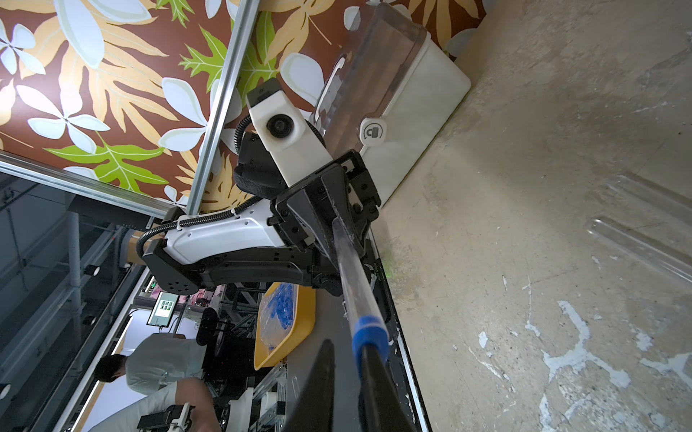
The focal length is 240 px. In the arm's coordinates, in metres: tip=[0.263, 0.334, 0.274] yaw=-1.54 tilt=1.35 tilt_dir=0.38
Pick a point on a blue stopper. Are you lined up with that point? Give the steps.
Blue stopper: pixel (369, 330)
Where the gripper would land if it went straight down: (608, 400)
Gap right in the picture ~ 0.010 m (measured in the arm's xy plane; from this camera angle, the point appears left of the landing spot)
Gap up in the picture ~ 0.007 m
Picture right, in the arm's axes = (cos(yaw), sin(yaw)) = (cos(-1.54), sin(-1.54)) = (0.031, -1.000)
Picture up, in the arm's axes = (-sin(yaw), cos(yaw)) = (1.000, 0.031)
Move = gap right * picture right + gap up * picture up = 0.010 * (0.031, -1.000) + 0.007 * (1.000, 0.031) = (0.007, -0.010) m
Goal = tip + move = (0.263, 0.334) + (0.007, -0.010) = (0.270, 0.324) m
Length of the move = sqrt(0.007**2 + (-0.010)**2) = 0.012 m
Lined up (within 0.02 m)? 0.012 < 0.02, so yes
